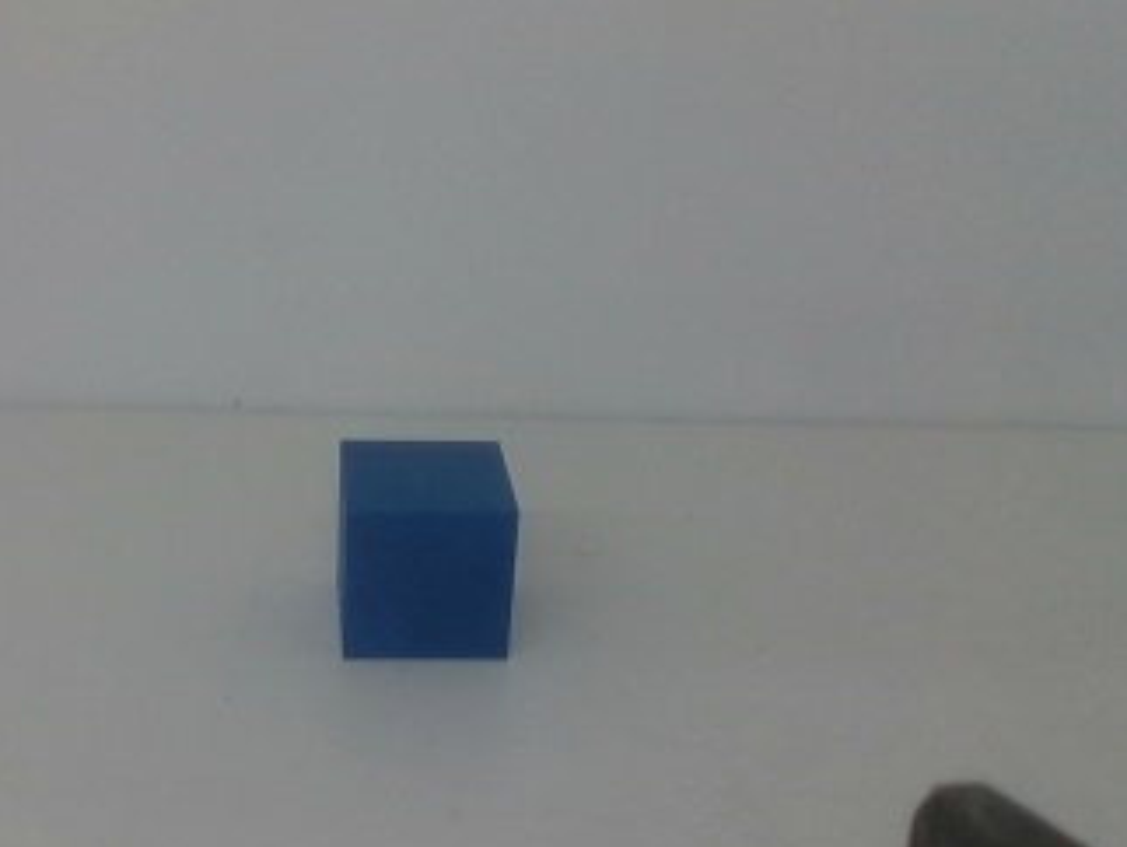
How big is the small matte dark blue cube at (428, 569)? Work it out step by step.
Real span ~ 7.1 cm
Edges: (428, 442), (428, 656)
Apparent span = 656 - 442 = 214 px
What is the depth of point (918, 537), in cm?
57.2
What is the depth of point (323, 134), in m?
0.600
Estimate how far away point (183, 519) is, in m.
0.571
